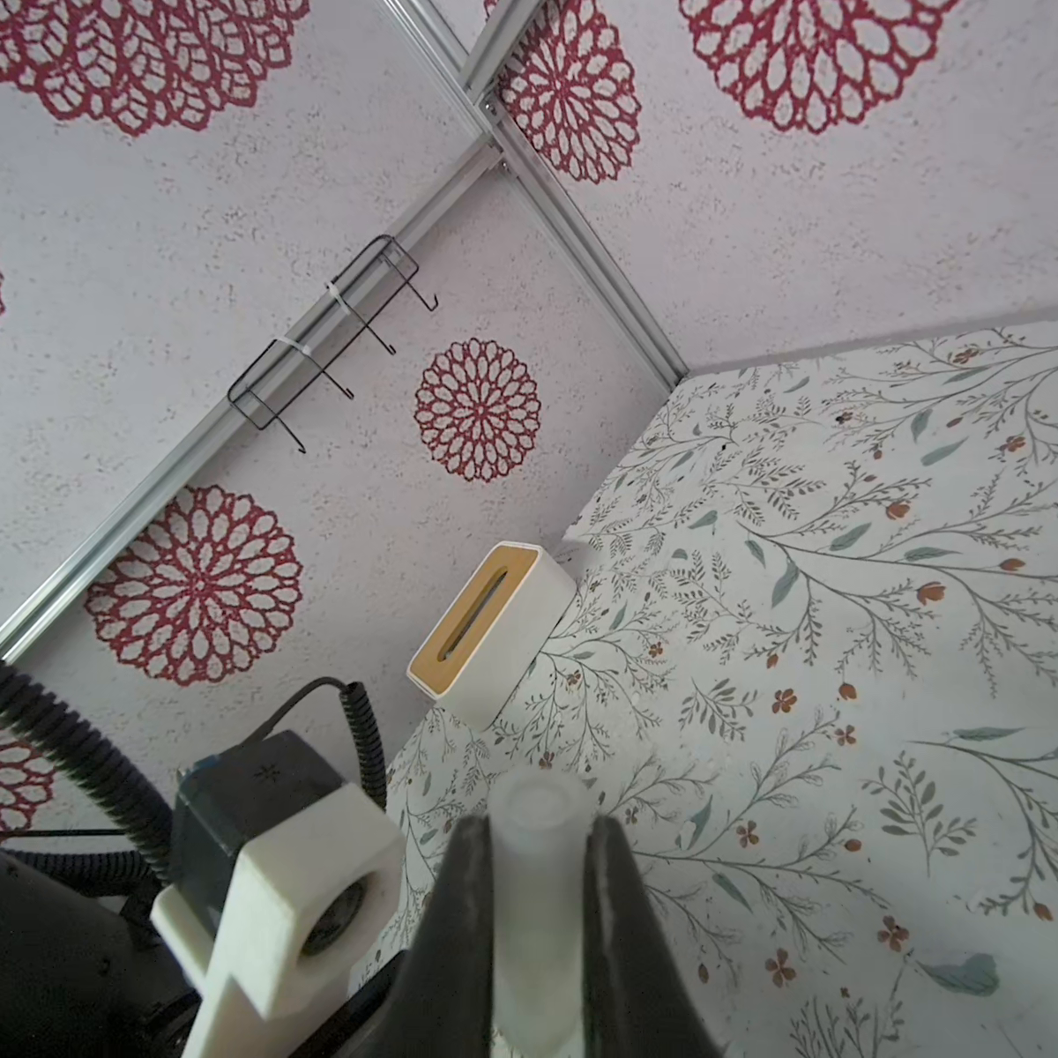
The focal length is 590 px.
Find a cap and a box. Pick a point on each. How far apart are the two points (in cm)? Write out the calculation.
Cap: pixel (535, 853), depth: about 8.7 cm
Box: pixel (487, 632), depth: about 58.1 cm
Gap in the image plane: about 8.1 cm
Depth gap = 58.1 - 8.7 = 49.4 cm
Total distance = sqrt(gap in the image plane^2 + depth gap^2) = sqrt(8.1^2 + 49.4^2) = 50.1 cm
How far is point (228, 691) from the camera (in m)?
0.673
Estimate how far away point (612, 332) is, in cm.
83.3
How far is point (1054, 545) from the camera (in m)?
0.320
